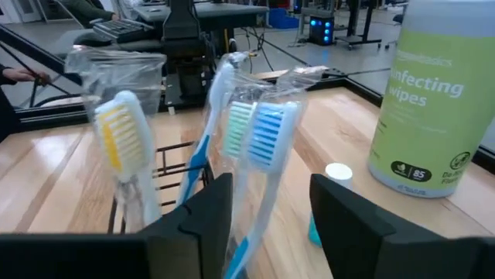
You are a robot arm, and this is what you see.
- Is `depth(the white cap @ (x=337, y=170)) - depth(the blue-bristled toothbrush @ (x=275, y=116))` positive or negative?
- positive
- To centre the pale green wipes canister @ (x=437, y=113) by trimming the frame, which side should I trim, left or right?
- left
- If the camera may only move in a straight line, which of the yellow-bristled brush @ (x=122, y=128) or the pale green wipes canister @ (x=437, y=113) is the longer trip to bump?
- the pale green wipes canister
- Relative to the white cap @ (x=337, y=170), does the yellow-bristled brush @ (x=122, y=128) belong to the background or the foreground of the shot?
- the foreground
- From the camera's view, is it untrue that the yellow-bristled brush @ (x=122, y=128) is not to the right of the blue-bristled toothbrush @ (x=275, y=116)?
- no
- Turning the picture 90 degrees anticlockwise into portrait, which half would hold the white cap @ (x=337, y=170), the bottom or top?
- top
